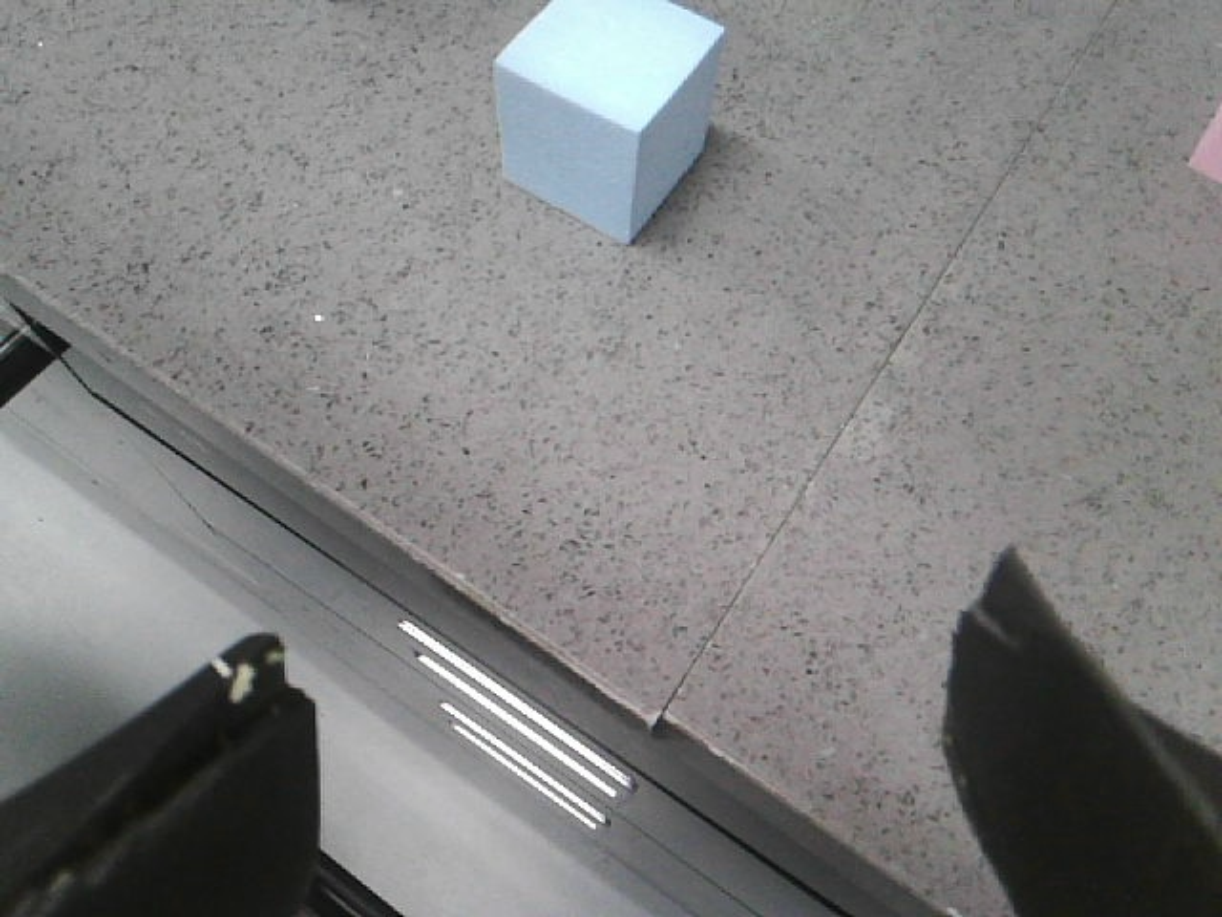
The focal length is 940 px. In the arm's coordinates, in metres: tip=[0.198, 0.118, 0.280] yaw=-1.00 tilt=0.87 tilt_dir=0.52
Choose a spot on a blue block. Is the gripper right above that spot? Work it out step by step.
Blue block: pixel (608, 113)
Spot straight below the gripper: (596, 847)
Gap right in the image ~ 0.004 m
Gap up in the image ~ 0.215 m
Image right, in the arm's axes = (cos(yaw), sin(yaw)) = (cos(-1.00), sin(-1.00)) = (0.540, -0.841)
Image up, in the arm's axes = (-sin(yaw), cos(yaw)) = (0.841, 0.540)
Move = gap right * image right + gap up * image up = 0.004 * (0.540, -0.841) + 0.215 * (0.841, 0.540) = (0.183, 0.113) m
Goal = tip + move = (0.198, 0.118) + (0.183, 0.113) = (0.381, 0.231) m
Length of the move = sqrt(0.183**2 + 0.113**2) = 0.215 m
Lined up (within 0.02 m)? 0.215 >= 0.02, so no
